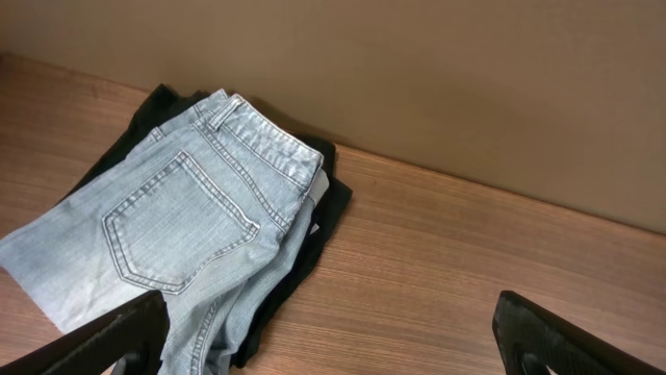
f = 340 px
[request] Straight-line distance, gripper fingertips to the black garment @ (162, 105) (millimeters)? Return JSON.
[reply] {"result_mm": 443}
[request] How far is the denim @ (174, 225) from where the picture was taken (millimeters)? Return JSON.
[reply] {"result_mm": 364}
